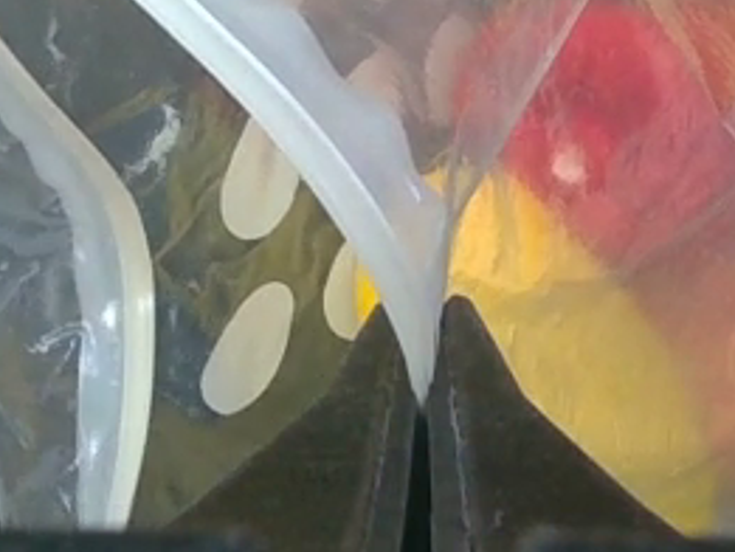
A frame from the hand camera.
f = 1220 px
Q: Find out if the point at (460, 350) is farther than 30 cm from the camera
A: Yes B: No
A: B: No
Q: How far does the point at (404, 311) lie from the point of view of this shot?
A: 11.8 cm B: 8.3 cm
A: A: 11.8 cm
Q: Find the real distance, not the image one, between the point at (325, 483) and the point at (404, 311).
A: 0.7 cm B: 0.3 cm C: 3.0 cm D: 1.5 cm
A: C: 3.0 cm
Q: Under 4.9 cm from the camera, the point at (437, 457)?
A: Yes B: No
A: B: No
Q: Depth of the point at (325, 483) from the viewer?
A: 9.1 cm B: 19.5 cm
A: A: 9.1 cm
